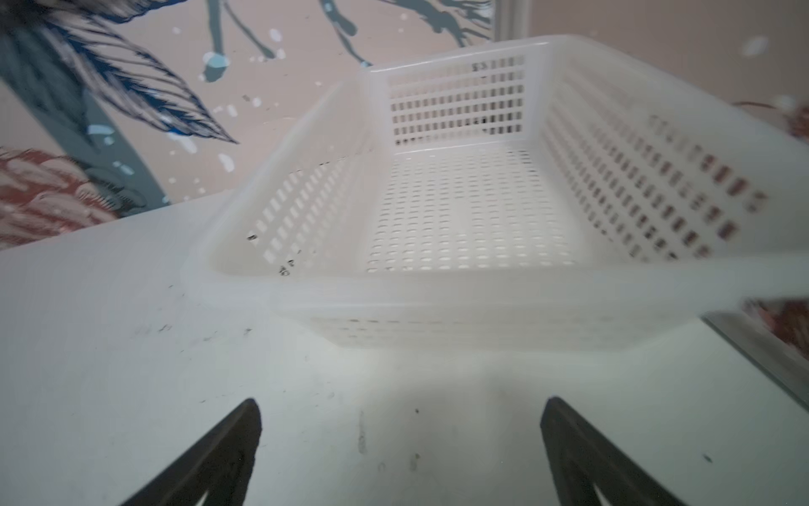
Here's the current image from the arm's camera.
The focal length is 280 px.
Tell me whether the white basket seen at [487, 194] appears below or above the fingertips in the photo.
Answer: The white basket seen at [487, 194] appears above the fingertips in the photo.
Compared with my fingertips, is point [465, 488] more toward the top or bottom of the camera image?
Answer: Point [465, 488] is nearer the bottom of the camera image than the fingertips.
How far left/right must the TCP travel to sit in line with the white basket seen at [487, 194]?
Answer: 9.3 centimetres right.
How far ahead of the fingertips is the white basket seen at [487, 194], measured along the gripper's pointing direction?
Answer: About 23.3 centimetres, forward only.
